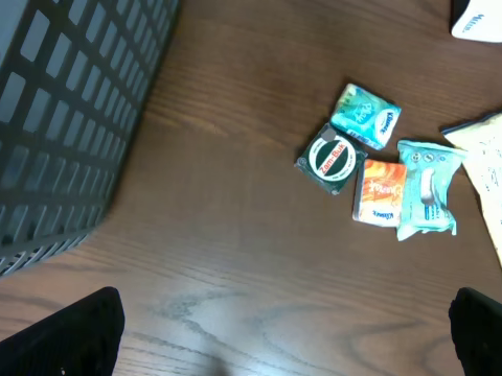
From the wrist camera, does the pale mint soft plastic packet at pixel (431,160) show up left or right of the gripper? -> right
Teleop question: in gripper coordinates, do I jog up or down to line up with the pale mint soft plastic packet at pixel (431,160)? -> down
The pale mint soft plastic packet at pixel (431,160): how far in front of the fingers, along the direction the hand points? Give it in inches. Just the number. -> 12.0
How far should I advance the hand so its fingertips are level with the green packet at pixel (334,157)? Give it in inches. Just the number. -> 12.1
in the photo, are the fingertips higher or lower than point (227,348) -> higher
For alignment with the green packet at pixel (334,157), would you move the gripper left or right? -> right
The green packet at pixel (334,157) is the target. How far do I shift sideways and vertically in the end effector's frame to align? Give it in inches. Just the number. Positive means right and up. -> 2.3, -2.8
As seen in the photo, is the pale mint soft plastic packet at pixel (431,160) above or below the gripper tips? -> above
